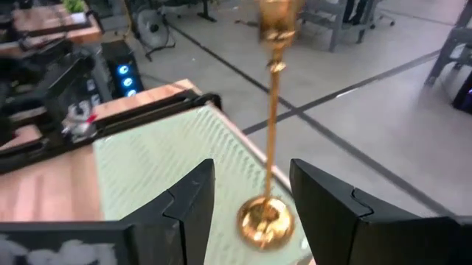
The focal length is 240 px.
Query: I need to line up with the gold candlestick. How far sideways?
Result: right 0.023 metres
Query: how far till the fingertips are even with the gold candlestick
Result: about 0.125 metres
